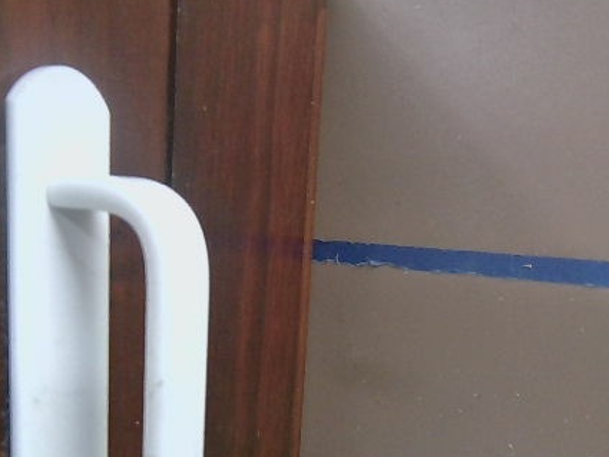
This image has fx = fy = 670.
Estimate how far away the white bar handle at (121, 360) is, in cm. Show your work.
Actual size ≈ 3.9 cm
Edge pixels: (11, 362), (205, 360)
Size in the image = √((205 - 11)² + (362 - 360)²) = 194 px
Distance from the camera = focal length × actual size / size in the image = 670 × 3.9 / 194 = 13.5 cm
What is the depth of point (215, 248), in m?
0.21
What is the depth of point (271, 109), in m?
0.23
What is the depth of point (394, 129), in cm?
27.0
